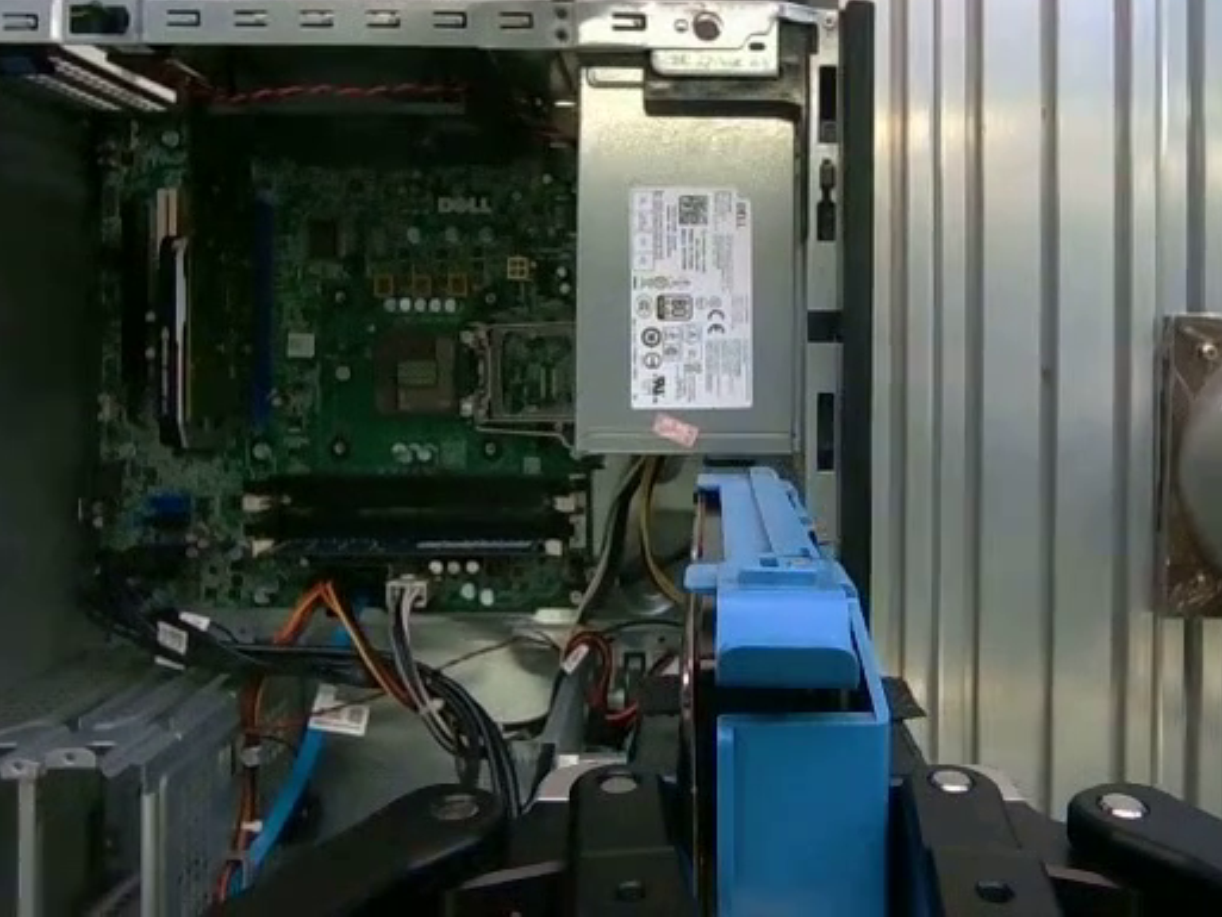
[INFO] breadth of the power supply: 0.08 m.
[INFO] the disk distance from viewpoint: 0.12 m.
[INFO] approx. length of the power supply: 0.12 m.
